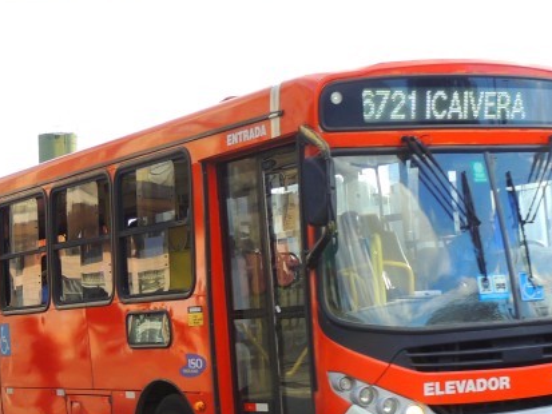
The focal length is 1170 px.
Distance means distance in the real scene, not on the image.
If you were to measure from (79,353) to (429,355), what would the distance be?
4428 mm

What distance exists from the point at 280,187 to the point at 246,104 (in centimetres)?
70

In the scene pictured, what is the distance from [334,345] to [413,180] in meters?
1.17

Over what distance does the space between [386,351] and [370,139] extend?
1386 millimetres

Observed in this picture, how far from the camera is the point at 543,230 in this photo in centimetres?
774

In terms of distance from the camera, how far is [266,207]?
8215mm

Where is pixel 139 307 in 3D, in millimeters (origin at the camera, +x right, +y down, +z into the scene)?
(-1127, 834, 9647)

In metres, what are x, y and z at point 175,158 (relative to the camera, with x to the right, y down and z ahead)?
(-0.79, -0.38, 9.21)

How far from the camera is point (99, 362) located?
405 inches

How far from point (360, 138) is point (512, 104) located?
1.16 meters

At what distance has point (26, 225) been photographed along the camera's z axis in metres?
11.7

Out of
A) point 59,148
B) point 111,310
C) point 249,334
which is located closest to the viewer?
point 249,334

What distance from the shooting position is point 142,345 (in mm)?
9601

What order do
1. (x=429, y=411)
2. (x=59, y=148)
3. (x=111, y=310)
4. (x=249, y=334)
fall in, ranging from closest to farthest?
(x=429, y=411)
(x=249, y=334)
(x=111, y=310)
(x=59, y=148)

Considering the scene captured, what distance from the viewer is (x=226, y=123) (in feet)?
28.2

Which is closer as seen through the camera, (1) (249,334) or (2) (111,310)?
(1) (249,334)

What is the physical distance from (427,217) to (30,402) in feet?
18.7

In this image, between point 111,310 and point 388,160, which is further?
point 111,310

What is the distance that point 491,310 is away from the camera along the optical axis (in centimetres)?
739

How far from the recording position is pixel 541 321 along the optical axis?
748 cm

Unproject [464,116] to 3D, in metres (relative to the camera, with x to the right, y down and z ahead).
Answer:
(1.25, -0.60, 7.83)

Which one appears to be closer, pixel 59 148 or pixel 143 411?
pixel 143 411

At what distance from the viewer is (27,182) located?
11660mm
